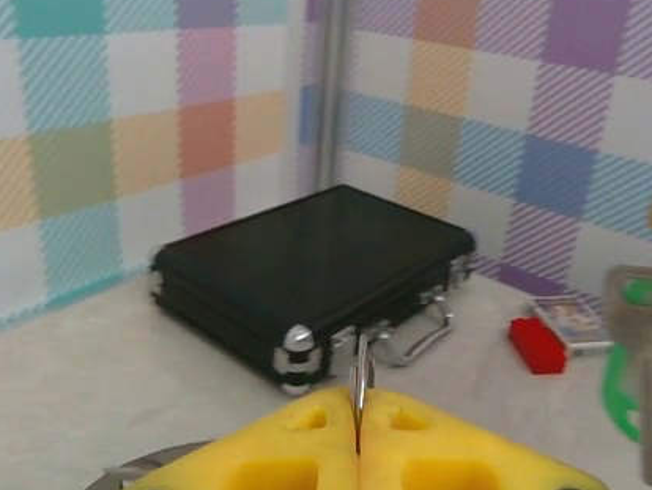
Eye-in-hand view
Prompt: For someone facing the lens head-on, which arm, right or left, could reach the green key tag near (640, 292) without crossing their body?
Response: left

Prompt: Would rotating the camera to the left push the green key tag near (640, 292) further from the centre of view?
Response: yes

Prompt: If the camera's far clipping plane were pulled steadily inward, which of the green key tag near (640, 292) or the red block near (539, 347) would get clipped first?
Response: the red block

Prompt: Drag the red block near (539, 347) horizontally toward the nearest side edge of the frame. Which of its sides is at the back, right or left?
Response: left

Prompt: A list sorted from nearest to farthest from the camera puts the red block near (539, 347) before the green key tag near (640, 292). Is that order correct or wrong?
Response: wrong

